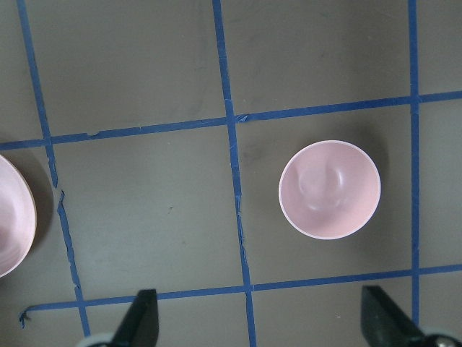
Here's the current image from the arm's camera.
the bowl located at (329, 183) forward offset from the jaw tips along the gripper's axis (inches) = 11.1
the bowl located at (329, 183) offset from gripper (L/R) (inches) = right by 4.4
